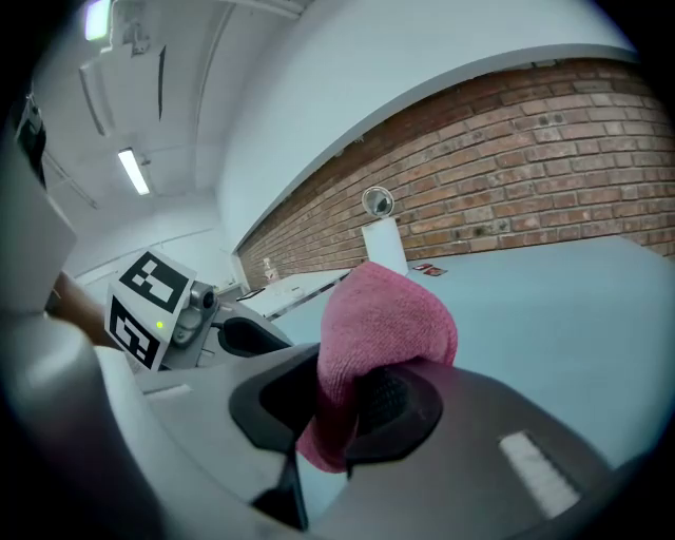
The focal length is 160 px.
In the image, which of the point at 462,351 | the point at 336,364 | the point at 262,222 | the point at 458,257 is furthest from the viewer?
the point at 262,222

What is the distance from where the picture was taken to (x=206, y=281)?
3.205 meters

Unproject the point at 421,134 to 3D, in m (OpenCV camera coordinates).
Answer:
(0.341, -0.563, 0.519)

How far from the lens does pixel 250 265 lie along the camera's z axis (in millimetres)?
2996

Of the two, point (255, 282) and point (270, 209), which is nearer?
point (270, 209)

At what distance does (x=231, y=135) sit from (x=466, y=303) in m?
3.111

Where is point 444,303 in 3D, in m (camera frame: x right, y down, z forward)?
(0.232, 0.082, 0.316)

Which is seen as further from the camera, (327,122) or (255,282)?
(255,282)

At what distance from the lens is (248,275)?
344.9 cm

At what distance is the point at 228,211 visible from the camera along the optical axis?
2.581m

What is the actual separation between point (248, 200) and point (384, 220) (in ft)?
5.956

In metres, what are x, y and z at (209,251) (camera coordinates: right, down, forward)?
(-3.292, -0.377, 3.304)

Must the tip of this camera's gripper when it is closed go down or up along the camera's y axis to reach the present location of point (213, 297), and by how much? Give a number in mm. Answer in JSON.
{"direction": "up", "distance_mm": 19}

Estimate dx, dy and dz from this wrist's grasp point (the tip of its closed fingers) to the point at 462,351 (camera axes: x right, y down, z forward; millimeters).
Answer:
(183, 71, 75)

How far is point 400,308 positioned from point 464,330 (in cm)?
23.4

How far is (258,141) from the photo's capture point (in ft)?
3.831

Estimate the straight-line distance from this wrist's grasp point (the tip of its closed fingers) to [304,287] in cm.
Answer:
88.2

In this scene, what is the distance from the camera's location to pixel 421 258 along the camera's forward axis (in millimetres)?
710

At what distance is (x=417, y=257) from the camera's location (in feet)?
2.369

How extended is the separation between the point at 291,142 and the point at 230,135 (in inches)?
77.80

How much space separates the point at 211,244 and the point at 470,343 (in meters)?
4.740

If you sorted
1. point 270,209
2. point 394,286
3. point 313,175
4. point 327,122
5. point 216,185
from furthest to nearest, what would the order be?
point 216,185, point 270,209, point 313,175, point 327,122, point 394,286

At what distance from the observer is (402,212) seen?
706mm

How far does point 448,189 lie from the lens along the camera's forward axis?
0.534 m

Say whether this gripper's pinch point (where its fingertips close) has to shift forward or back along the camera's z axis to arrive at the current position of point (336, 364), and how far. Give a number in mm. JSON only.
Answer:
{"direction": "back", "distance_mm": 34}

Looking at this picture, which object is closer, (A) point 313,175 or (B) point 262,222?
(A) point 313,175

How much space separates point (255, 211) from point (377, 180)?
140.5 cm
